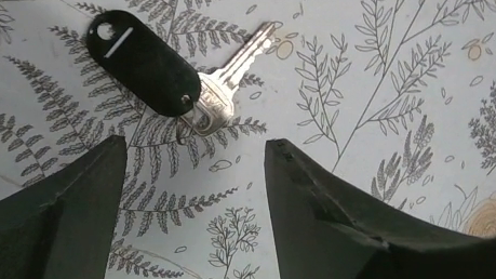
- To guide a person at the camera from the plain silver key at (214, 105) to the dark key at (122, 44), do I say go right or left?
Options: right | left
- left
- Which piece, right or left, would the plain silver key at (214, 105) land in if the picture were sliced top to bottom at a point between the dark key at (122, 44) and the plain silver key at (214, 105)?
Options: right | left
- right
